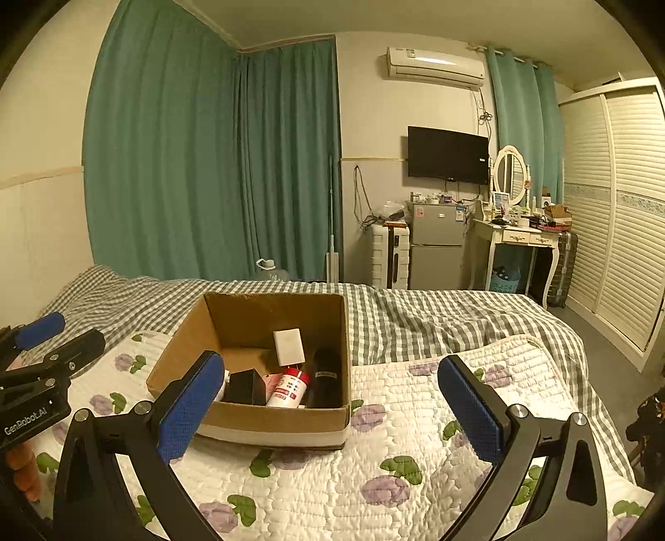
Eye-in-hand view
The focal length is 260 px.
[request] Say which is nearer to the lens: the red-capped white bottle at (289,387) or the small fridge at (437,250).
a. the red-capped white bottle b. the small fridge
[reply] a
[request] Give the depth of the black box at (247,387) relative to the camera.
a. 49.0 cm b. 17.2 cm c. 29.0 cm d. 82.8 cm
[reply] c
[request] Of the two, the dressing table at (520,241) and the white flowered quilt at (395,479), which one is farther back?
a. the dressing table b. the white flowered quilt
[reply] a
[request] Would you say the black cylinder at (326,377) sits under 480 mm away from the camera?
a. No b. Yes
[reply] b
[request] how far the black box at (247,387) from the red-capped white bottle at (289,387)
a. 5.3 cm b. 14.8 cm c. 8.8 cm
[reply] a
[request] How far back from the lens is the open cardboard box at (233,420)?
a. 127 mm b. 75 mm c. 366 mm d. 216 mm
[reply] d
